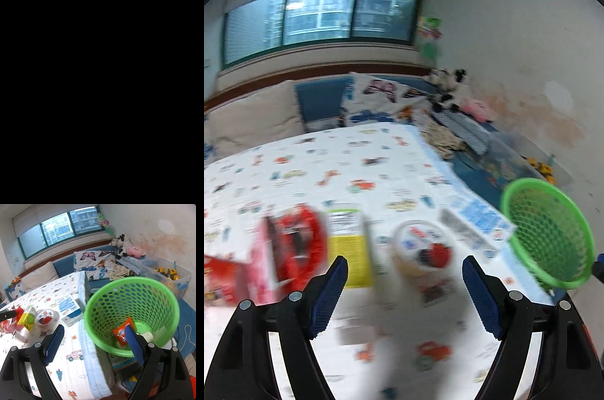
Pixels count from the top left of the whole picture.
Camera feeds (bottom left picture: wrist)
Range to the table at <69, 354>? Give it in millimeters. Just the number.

197

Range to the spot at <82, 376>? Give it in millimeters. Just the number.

151

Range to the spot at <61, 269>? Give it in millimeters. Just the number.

1235

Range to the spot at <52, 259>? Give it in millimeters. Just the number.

1368

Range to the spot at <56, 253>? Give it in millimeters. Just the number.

1630

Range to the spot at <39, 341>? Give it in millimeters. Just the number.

241

